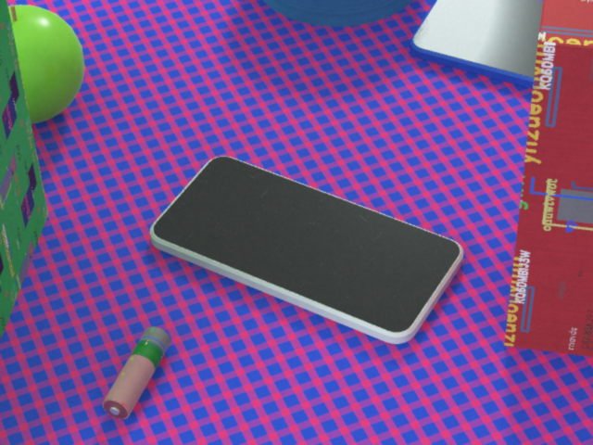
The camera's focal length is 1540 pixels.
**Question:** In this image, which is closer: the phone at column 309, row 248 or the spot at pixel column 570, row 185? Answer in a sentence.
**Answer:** Between the phone at column 309, row 248 and the spot at pixel column 570, row 185, the one closer to the camera is the spot at pixel column 570, row 185.

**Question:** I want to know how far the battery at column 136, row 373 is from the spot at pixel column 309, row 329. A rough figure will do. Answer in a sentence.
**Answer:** The battery at column 136, row 373 and the spot at pixel column 309, row 329 are 94 millimetres apart.

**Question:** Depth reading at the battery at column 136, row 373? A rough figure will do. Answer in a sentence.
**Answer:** In camera coordinates, the battery at column 136, row 373 has a depth of 752 millimetres.

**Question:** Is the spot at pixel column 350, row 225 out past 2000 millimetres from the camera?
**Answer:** no

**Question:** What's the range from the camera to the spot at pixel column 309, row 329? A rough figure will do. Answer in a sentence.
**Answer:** The distance between the lens and the spot at pixel column 309, row 329 is 788 millimetres.

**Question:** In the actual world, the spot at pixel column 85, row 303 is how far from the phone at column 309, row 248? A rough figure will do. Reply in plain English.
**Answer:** Straight-line distance, the spot at pixel column 85, row 303 to the phone at column 309, row 248: 121 millimetres.

